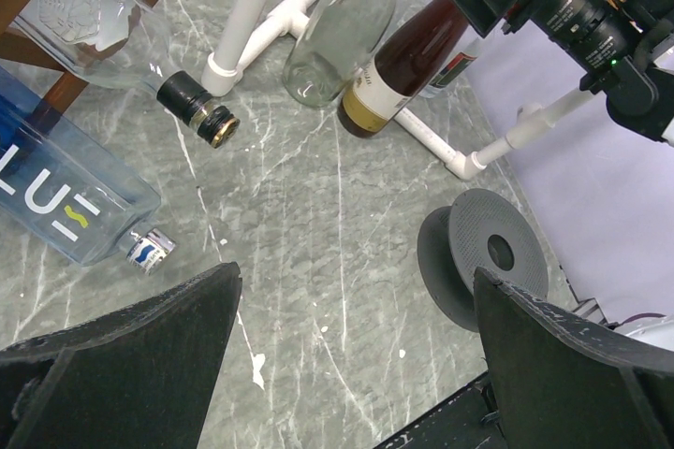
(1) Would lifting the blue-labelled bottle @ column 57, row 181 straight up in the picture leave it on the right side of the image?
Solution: No.
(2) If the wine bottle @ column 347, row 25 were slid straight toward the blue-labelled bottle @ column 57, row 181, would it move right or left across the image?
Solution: Left.
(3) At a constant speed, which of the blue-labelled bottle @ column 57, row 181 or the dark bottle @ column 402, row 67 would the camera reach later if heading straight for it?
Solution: The dark bottle.
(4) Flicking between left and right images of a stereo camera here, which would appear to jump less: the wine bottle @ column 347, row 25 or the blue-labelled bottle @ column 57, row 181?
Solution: The wine bottle.
